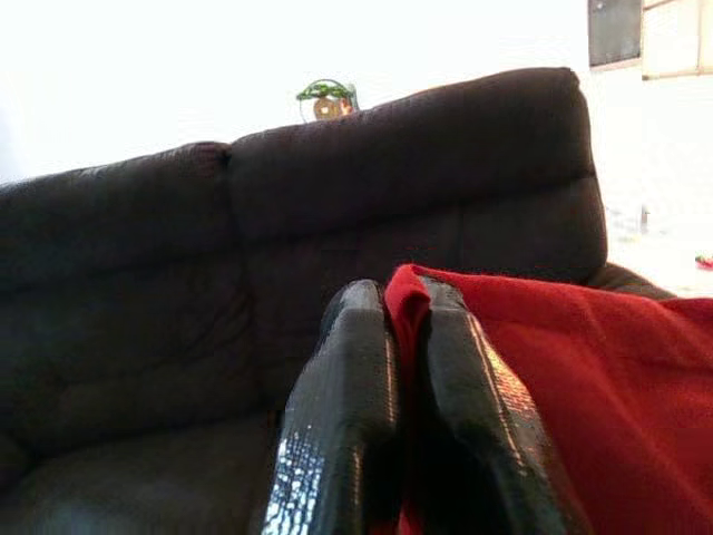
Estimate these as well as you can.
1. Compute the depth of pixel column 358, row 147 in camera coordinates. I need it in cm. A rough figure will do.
80 cm
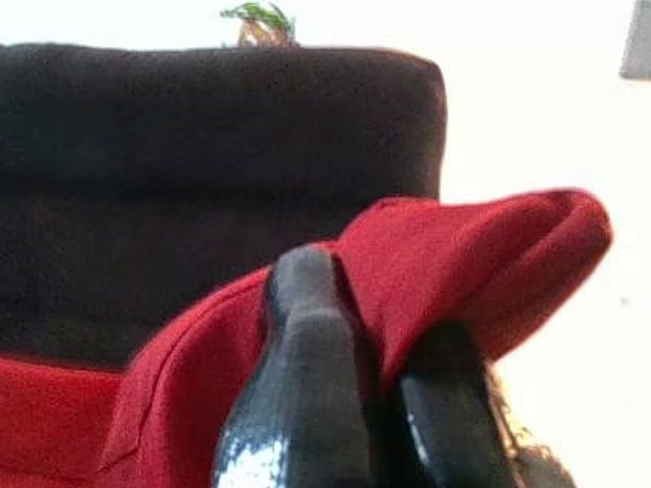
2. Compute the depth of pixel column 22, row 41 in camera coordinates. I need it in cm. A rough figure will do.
84 cm
